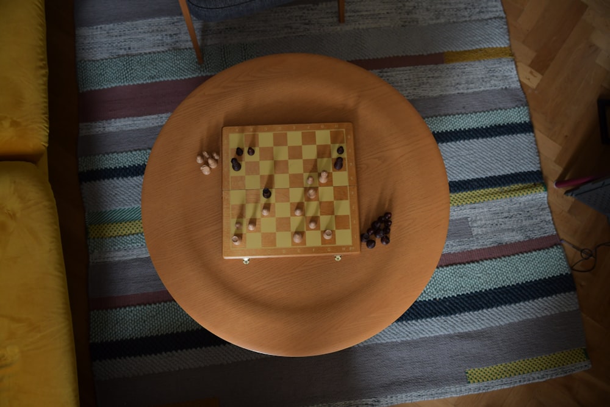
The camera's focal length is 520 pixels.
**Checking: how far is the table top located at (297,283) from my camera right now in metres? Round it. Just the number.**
1.5

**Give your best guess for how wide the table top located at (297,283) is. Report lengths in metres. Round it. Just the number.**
0.9

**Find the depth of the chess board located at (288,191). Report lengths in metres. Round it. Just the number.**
1.5

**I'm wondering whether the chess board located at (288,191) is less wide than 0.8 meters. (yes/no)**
yes

